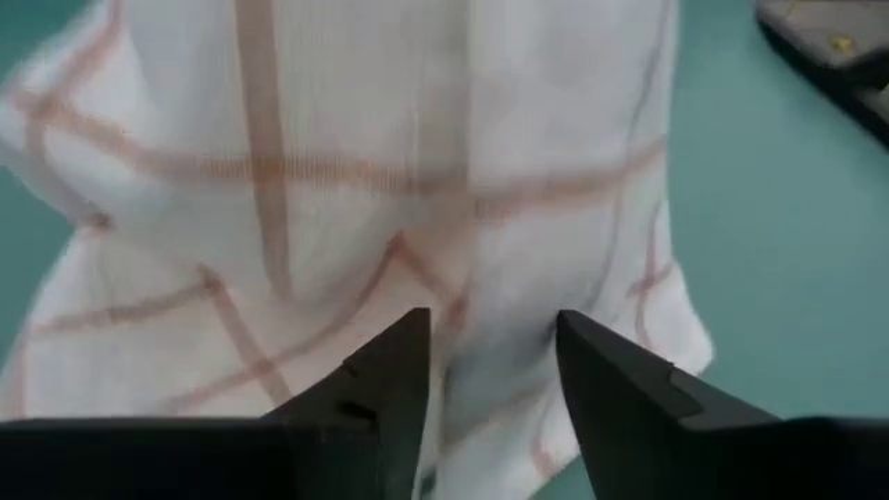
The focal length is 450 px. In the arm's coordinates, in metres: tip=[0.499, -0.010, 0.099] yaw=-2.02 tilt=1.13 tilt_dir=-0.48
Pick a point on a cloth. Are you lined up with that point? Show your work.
Cloth: pixel (303, 143)
Spot straight below the gripper: (490, 330)
Error right in the image ≈ -0.058 m
Error up in the image ≈ 0.060 m
Image right, in the arm's axes = (cos(yaw), sin(yaw)) = (cos(-2.02), sin(-2.02)) = (-0.434, -0.901)
Image up, in the arm's axes = (-sin(yaw), cos(yaw)) = (0.901, -0.434)
Move = error right * image right + error up * image up = -0.058 * (-0.434, -0.901) + 0.060 * (0.901, -0.434) = (0.079, 0.026) m
Goal = tip + move = (0.499, -0.010) + (0.079, 0.026) = (0.578, 0.016) m
Length of the move = sqrt(0.079^2 + 0.026^2) = 0.083 m
Lined up (within 0.02 m)? 0.083 >= 0.02, so no
